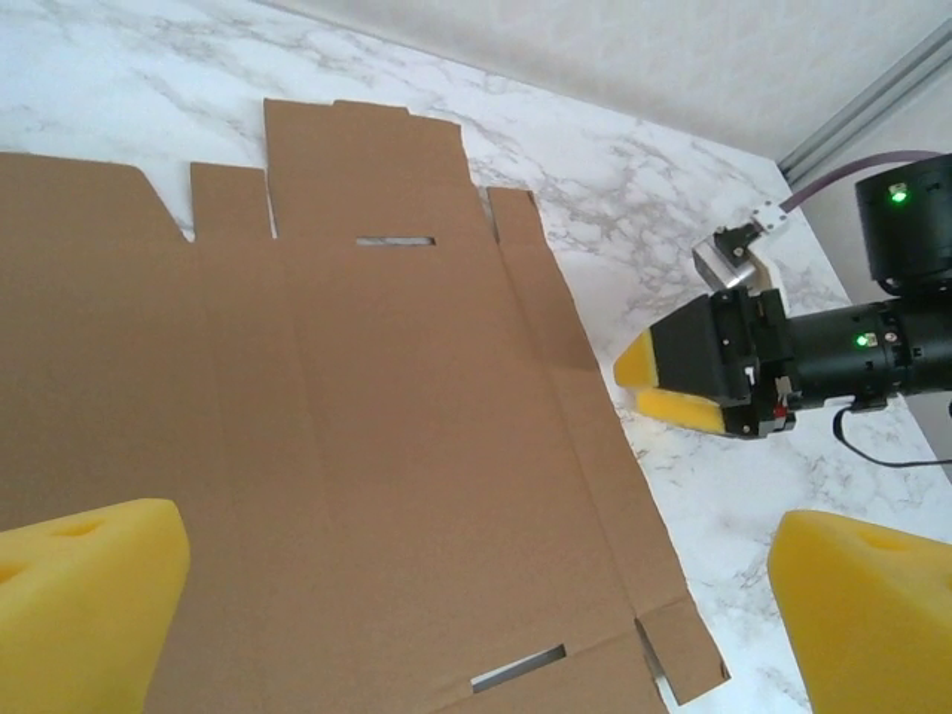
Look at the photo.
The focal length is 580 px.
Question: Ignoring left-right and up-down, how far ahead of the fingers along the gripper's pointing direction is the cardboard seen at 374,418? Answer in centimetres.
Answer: 20.8 cm

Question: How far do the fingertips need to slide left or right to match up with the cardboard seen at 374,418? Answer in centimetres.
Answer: left 6.3 cm

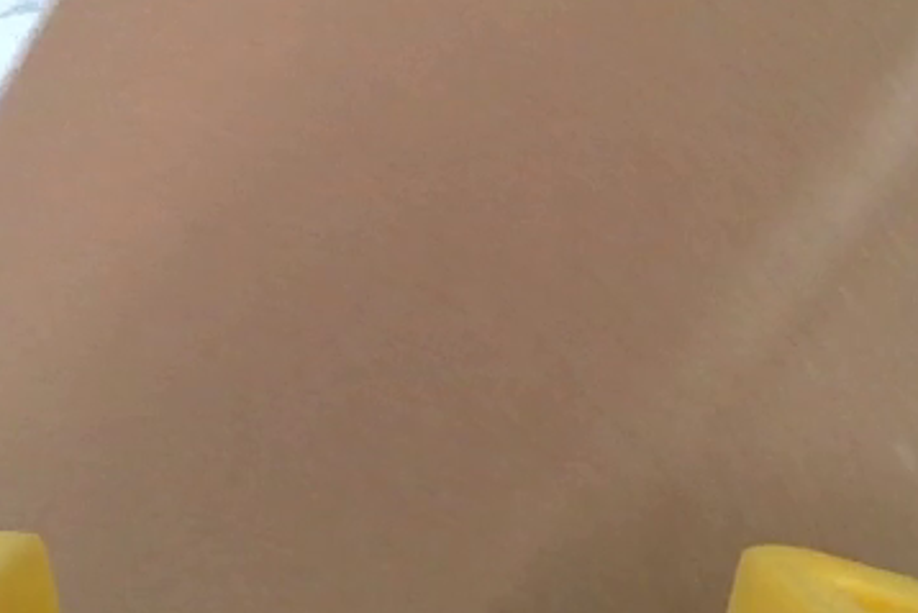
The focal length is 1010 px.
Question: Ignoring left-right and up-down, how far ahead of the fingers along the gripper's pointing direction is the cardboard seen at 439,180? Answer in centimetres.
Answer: 7.6 cm

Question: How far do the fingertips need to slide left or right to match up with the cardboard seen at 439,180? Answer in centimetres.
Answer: right 0.6 cm

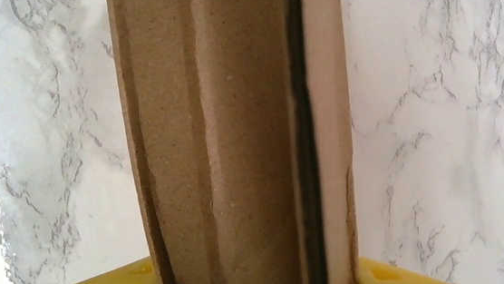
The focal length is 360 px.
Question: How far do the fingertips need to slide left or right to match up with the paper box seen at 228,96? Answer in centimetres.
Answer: left 0.7 cm

